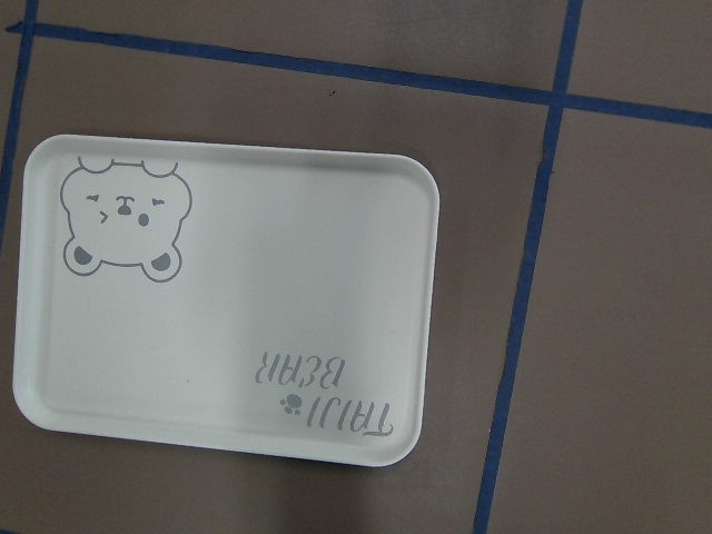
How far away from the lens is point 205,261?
384 millimetres

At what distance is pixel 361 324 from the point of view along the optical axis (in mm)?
375

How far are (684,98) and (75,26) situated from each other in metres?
0.449

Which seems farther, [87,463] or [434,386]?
[87,463]

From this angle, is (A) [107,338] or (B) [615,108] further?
(A) [107,338]

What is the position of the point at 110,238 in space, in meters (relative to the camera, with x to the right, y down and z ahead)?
(-0.187, -0.020, 0.390)

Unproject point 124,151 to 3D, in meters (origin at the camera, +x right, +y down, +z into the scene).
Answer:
(-0.175, -0.085, 0.386)

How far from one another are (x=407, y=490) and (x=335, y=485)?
0.053 m

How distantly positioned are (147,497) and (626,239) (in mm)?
402

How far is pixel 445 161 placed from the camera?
1.211 ft

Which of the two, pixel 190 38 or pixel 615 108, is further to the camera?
pixel 190 38

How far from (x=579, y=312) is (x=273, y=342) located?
0.221m

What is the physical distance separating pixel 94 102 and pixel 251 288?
18.7 cm

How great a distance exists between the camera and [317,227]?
376mm

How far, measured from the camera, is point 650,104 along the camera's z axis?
35.8 cm

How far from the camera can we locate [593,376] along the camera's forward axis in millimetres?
364

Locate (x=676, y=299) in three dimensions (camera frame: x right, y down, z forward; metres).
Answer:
(0.223, 0.024, 0.358)

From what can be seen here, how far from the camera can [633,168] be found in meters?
0.359

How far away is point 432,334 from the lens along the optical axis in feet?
1.218

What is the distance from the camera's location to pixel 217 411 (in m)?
0.385

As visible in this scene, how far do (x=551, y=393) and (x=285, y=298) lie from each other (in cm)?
20.3
